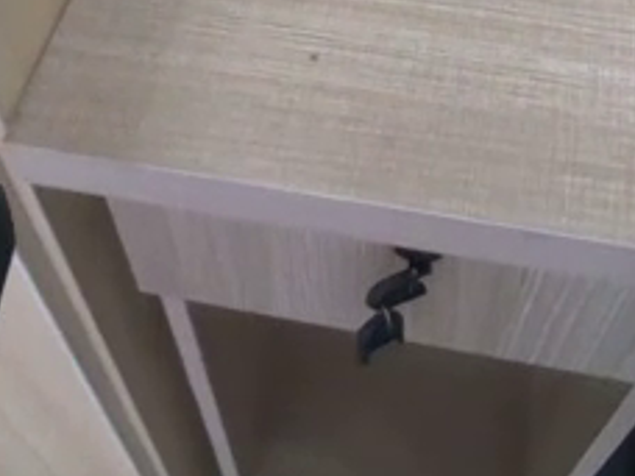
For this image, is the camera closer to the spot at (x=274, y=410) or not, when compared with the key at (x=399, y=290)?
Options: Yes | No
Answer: No
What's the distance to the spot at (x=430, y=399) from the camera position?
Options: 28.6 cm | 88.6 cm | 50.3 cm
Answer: 88.6 cm
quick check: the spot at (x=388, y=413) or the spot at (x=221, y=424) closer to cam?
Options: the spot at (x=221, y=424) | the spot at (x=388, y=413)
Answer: the spot at (x=221, y=424)
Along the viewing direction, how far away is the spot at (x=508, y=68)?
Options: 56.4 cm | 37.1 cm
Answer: 37.1 cm
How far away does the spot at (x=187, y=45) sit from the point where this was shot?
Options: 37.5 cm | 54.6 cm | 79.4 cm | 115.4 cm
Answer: 37.5 cm
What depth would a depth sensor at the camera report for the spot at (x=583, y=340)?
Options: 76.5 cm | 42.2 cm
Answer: 42.2 cm
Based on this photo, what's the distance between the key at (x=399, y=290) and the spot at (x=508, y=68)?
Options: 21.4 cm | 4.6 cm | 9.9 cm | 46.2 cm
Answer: 9.9 cm
